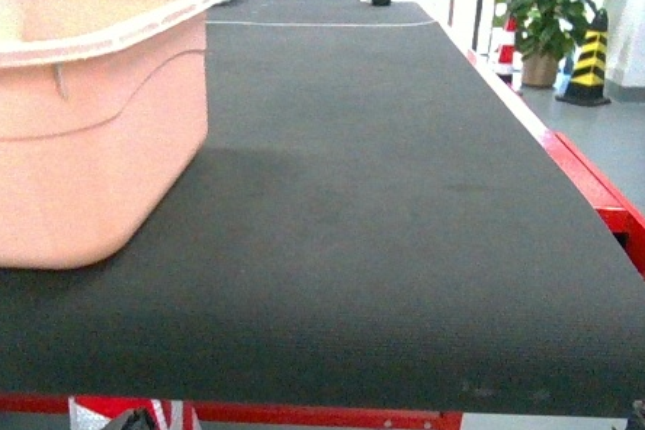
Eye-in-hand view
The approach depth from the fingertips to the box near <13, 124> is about 9.1 in.
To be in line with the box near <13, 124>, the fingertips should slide 7.1 in left.
